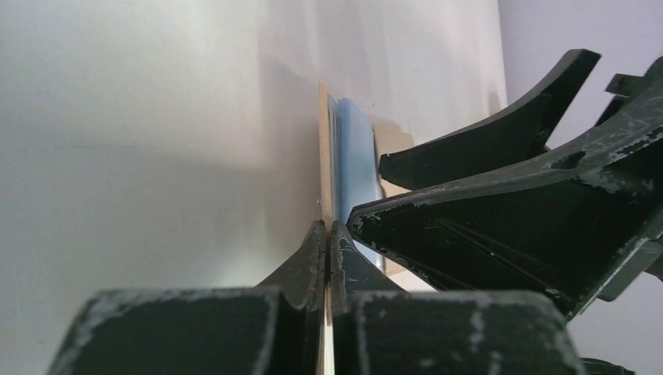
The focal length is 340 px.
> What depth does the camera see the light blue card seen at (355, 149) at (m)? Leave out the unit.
0.179
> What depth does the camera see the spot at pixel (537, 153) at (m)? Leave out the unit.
0.183
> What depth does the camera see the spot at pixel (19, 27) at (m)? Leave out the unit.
0.093
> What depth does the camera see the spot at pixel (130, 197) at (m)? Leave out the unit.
0.112
